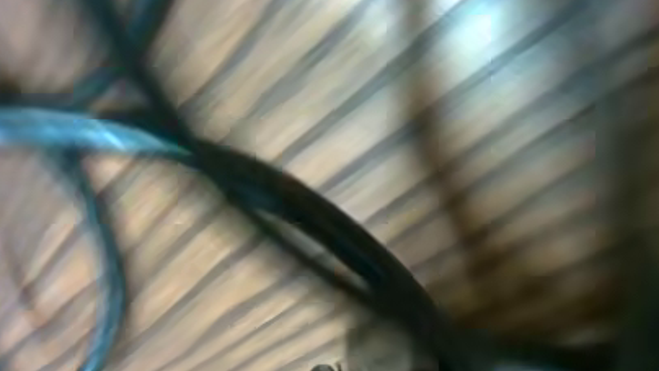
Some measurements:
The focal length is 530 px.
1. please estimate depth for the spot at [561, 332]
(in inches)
Around 3.2 in.
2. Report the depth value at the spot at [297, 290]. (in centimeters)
Around 10.4 cm.
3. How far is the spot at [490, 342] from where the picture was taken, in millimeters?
Around 88 mm.
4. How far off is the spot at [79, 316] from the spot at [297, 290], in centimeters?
Around 7.4 cm.
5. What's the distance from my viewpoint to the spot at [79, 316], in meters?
Around 0.145 m.
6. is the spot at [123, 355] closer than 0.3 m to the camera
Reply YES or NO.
YES.
